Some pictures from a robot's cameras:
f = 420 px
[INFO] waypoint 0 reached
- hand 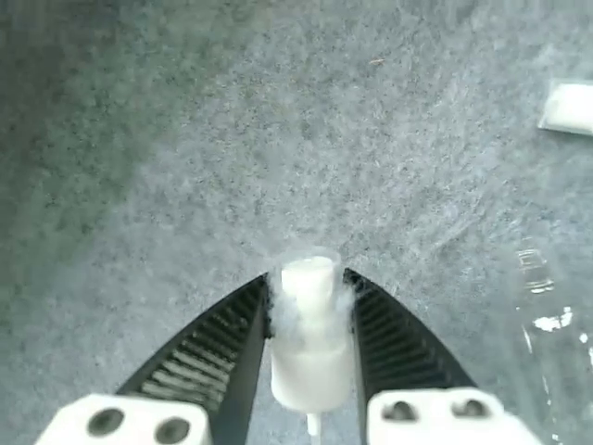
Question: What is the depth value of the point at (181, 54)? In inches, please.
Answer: 7.1 in.

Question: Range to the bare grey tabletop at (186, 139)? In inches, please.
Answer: 7.5 in.

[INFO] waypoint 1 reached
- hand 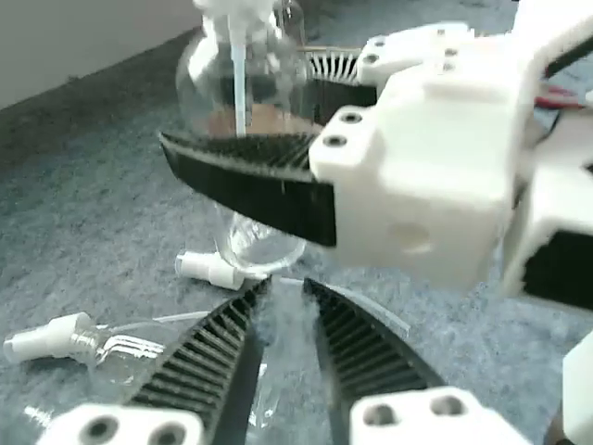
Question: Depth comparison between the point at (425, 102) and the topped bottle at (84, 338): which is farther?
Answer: The topped bottle at (84, 338).

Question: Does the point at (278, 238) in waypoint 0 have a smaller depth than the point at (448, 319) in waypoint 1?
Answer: Yes.

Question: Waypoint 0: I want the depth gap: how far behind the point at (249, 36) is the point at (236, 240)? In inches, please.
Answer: 1.1 in.

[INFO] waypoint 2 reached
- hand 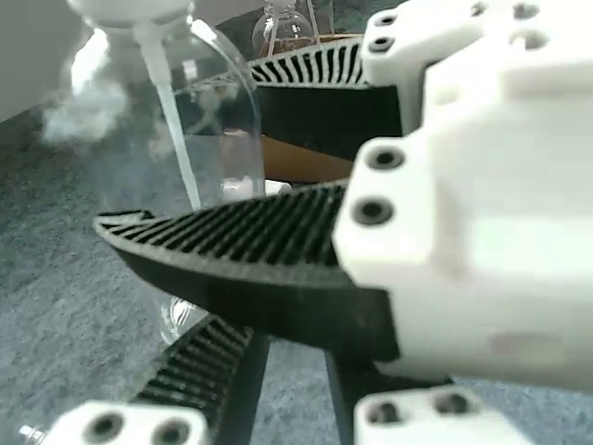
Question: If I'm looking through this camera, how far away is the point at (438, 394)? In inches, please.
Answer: 3.2 in.

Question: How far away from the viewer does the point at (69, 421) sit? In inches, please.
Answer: 2.8 in.

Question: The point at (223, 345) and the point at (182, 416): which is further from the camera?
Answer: The point at (223, 345).

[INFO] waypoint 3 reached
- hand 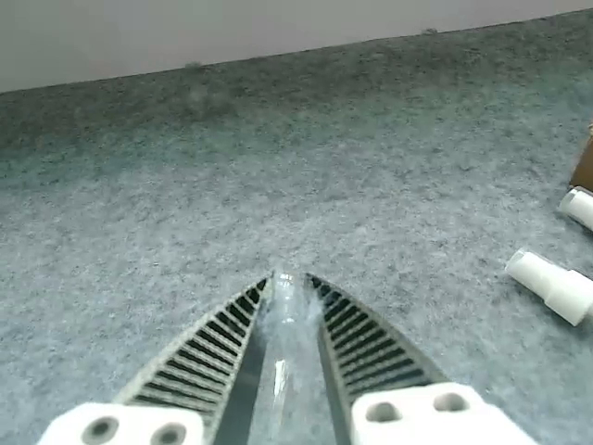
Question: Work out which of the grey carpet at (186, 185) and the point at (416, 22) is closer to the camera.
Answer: The grey carpet at (186, 185).

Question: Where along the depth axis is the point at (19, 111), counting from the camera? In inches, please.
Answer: 16.6 in.

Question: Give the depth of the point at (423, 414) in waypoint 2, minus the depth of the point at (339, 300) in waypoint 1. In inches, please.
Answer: -1.5 in.

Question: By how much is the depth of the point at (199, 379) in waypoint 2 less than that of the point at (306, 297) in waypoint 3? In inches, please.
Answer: 1.6 in.

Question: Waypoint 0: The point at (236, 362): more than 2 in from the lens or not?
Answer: Yes.

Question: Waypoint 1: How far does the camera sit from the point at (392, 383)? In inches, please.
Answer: 3.3 in.

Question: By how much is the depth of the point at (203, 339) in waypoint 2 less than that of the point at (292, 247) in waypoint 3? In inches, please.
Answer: 6.5 in.

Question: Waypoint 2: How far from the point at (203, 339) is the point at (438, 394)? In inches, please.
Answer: 2.1 in.

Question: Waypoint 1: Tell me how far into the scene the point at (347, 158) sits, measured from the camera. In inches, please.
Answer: 3.5 in.

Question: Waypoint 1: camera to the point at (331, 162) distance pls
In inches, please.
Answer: 3.6 in.

